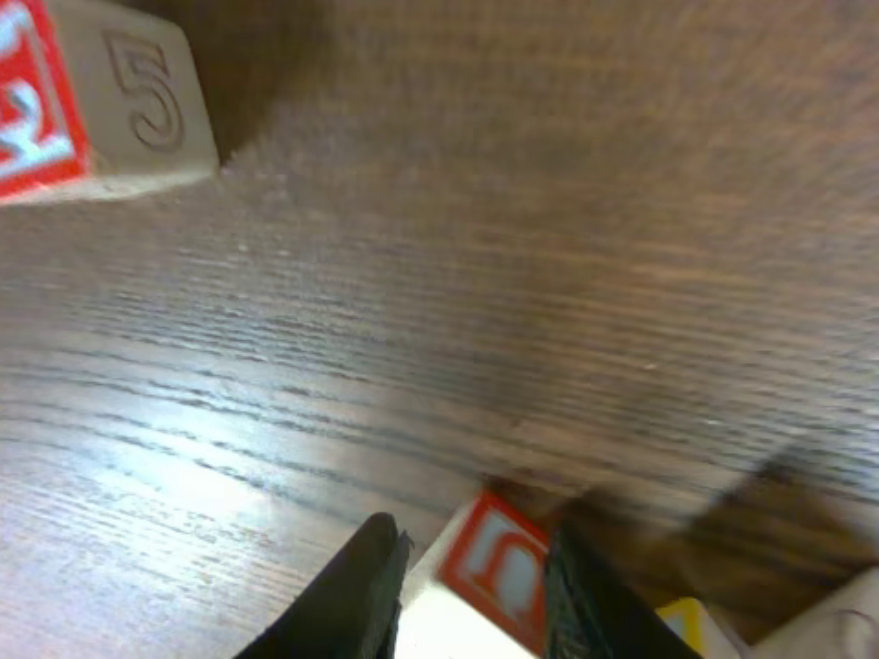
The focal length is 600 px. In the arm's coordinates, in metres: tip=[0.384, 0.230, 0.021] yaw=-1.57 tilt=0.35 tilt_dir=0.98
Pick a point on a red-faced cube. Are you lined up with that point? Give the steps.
Red-faced cube: pixel (63, 72)
Spot straight below the gripper: (508, 468)
Gap right in the picture ~ -0.066 m
Gap up in the picture ~ 0.073 m
Picture right, in the arm's axes = (cos(yaw), sin(yaw)) = (cos(-1.57), sin(-1.57)) = (0.001, -1.000)
Picture up, in the arm's axes = (-sin(yaw), cos(yaw)) = (1.000, 0.001)
Move = gap right * picture right + gap up * picture up = -0.066 * (0.001, -1.000) + 0.073 * (1.000, 0.001) = (0.073, 0.066) m
Target = tip + move = (0.384, 0.230) + (0.073, 0.066) = (0.457, 0.296) m
Length of the move = sqrt(0.073**2 + 0.066**2) = 0.098 m
Lined up (within 0.02 m)? 0.098 >= 0.02, so no
